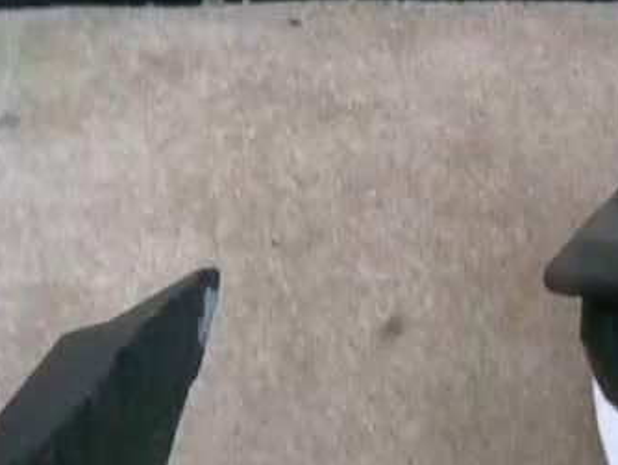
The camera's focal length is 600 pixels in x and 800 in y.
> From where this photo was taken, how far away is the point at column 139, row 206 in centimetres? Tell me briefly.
The point at column 139, row 206 sits about 42.2 cm away.
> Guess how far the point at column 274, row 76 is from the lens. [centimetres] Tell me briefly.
About 50.9 cm.
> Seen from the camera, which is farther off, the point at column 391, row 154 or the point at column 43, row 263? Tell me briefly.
It's the point at column 391, row 154.
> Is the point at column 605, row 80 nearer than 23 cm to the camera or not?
No.
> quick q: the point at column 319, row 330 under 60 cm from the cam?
Yes.
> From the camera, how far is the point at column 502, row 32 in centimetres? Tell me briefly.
Roughly 55.6 cm from the viewpoint.
